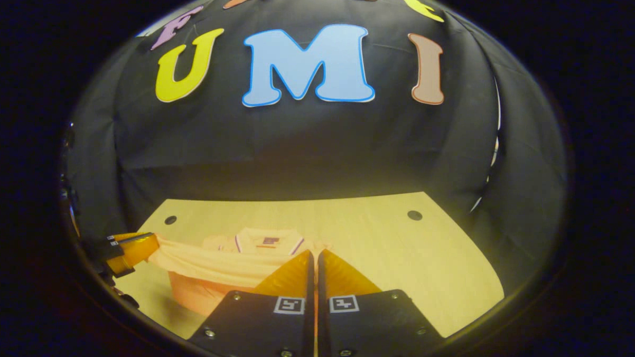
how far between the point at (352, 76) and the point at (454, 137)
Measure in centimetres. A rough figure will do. 43
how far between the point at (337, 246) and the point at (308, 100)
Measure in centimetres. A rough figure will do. 42
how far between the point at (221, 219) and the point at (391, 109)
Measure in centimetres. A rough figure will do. 61
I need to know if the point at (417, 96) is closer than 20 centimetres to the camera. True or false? false
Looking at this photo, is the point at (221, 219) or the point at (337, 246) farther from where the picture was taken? point at (221, 219)
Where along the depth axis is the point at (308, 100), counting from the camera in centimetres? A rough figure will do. 39
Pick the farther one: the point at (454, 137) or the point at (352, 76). point at (454, 137)
